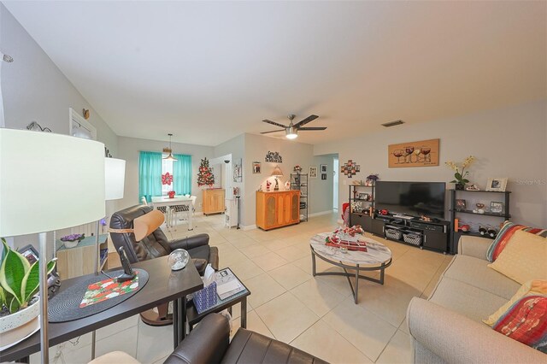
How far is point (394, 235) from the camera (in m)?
3.600
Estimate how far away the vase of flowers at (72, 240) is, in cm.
184.4
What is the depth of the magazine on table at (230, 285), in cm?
137.6
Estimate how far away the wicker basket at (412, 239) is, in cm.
333.4
